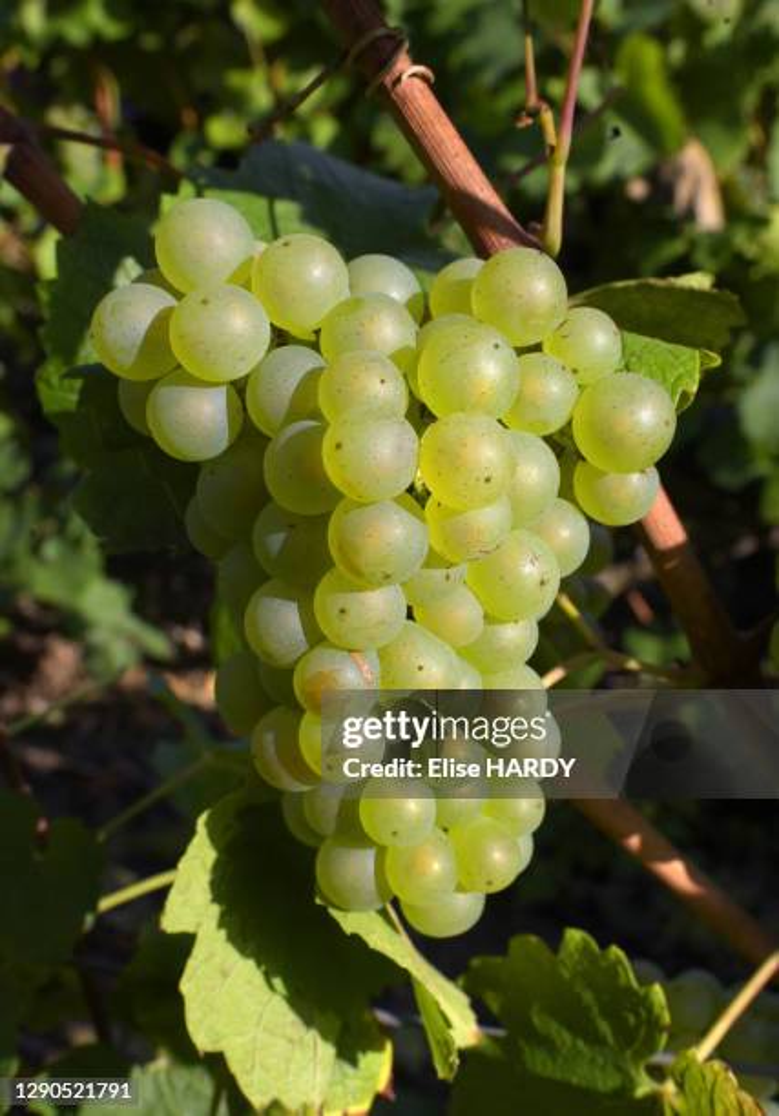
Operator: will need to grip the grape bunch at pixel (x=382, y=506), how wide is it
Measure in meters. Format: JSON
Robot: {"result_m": 0.078}
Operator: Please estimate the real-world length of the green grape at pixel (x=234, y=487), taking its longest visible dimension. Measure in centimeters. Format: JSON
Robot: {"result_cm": 1.7}
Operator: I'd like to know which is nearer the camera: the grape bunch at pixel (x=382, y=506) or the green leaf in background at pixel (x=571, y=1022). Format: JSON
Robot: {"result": "grape bunch"}
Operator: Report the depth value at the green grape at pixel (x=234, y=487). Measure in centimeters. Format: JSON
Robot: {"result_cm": 30.7}
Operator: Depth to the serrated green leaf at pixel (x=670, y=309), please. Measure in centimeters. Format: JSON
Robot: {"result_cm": 31.9}
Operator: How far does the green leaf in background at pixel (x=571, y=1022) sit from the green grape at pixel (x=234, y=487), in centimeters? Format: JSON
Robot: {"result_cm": 12.1}
